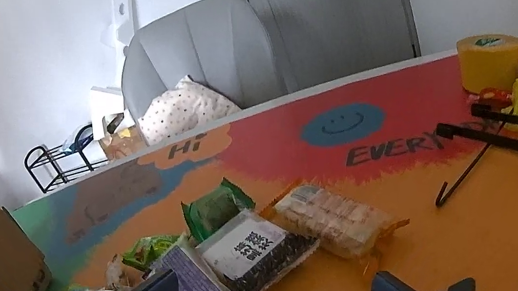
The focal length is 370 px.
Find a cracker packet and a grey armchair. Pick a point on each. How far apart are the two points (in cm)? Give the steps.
Cracker packet: at (335, 221), depth ≈ 24.1 cm
Grey armchair: at (202, 54), depth ≈ 102.7 cm
Difference in the image plane ≈ 48.5 cm
Depth difference = 102.7 - 24.1 = 78.6 cm
Total distance = √(difference in the image plane² + depth difference²) = √(48.5² + 78.6²) = 92.4 cm
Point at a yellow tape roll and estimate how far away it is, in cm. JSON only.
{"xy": [488, 60], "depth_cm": 31.4}
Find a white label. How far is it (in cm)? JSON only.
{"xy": [257, 255], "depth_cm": 23.1}
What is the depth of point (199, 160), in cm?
44.7
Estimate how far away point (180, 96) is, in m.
0.97
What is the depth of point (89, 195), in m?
0.50
